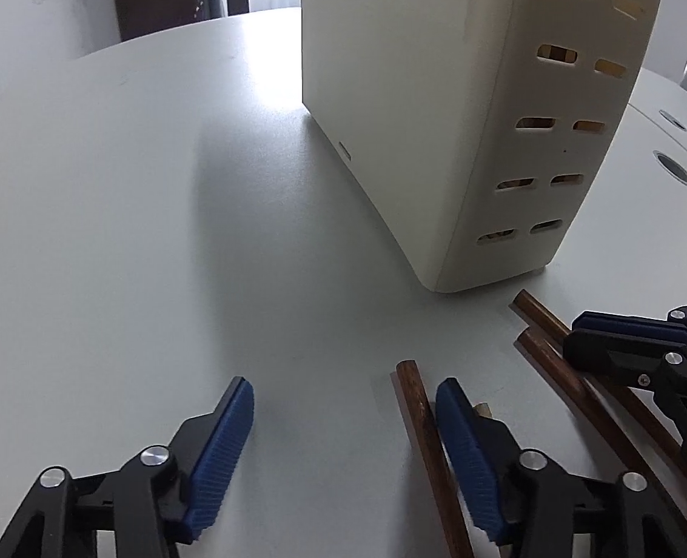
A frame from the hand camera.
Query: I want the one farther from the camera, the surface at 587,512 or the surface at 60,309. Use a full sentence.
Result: Of the pair the surface at 587,512 and the surface at 60,309, the one farther out is the surface at 60,309.
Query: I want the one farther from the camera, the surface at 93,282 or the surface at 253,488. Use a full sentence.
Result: Of the pair the surface at 93,282 and the surface at 253,488, the one farther out is the surface at 93,282.
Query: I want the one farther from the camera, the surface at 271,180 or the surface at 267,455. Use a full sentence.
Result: Of the pair the surface at 271,180 and the surface at 267,455, the one farther out is the surface at 271,180.
